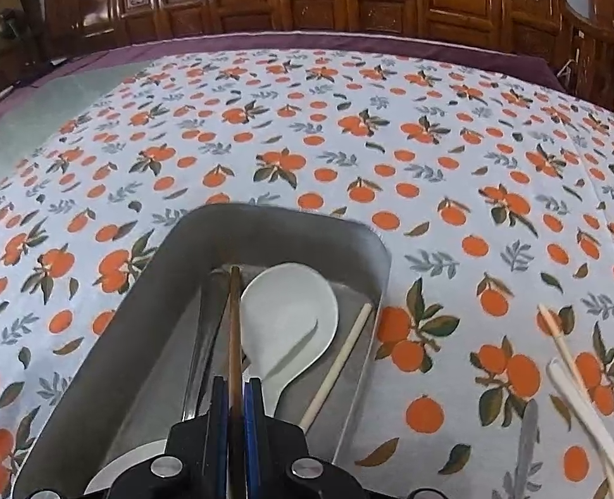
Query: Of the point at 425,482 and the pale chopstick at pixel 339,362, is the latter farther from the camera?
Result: yes
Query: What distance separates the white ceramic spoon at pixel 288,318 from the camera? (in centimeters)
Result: Maybe 21.1 cm.
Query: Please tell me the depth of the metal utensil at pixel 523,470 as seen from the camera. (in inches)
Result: Approximately 6.3 in.
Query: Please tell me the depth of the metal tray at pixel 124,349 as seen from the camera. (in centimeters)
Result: I'd estimate 18.1 cm.
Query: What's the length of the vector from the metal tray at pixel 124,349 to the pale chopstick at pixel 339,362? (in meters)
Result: Around 0.116 m.
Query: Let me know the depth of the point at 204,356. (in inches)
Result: About 8.4 in.
